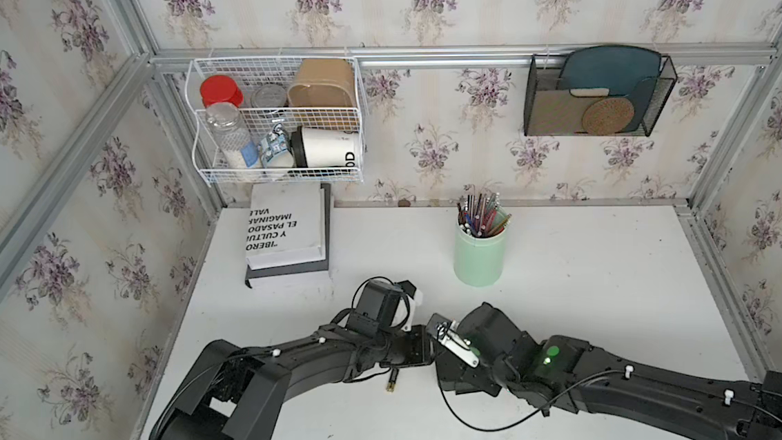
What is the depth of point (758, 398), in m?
0.466
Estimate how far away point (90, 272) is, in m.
0.824
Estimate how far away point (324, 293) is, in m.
1.065
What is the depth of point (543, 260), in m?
1.121
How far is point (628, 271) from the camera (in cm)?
109.5
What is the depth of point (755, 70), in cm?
100.7
